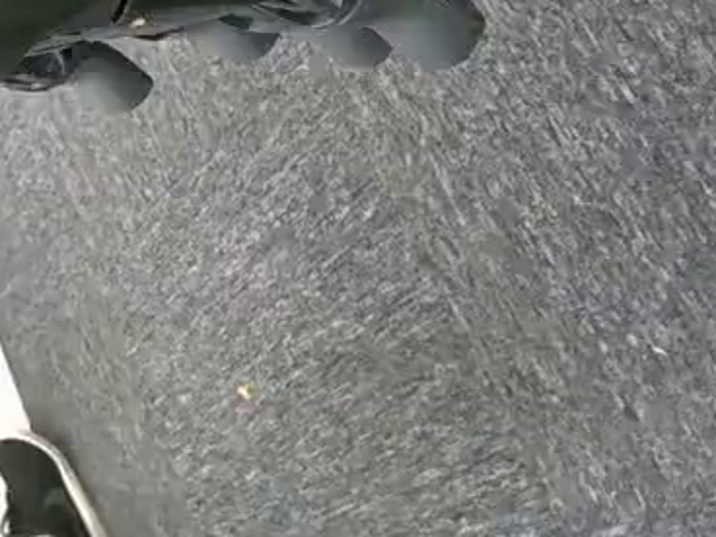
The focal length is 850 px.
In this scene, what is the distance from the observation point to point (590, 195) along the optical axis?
0.565 metres

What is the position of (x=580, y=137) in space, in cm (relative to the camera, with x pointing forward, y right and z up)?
(56.3, 13.9, 8.4)

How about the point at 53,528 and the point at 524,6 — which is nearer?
the point at 524,6

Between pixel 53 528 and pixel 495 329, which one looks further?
pixel 53 528

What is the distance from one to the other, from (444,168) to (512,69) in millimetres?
85

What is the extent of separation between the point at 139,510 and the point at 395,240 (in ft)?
1.595

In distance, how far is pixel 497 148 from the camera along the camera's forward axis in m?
0.601

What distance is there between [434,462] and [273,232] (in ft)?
0.783

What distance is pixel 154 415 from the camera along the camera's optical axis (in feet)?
2.926

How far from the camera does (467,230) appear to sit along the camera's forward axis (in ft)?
2.050

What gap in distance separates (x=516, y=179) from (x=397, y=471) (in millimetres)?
257

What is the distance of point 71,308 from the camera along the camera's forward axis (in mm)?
971

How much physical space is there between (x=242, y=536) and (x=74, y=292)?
0.349 metres

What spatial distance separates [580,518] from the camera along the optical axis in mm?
600

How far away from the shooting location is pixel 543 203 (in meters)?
0.586

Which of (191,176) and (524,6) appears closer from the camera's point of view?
(524,6)

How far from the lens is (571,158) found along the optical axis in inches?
22.39

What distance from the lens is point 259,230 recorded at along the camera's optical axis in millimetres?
757

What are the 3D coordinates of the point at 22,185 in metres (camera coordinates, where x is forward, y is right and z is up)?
(1.010, -0.420, 0.104)

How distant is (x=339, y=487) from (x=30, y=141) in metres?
0.570

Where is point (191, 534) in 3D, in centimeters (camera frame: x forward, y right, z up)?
(87.8, -17.6, -28.0)
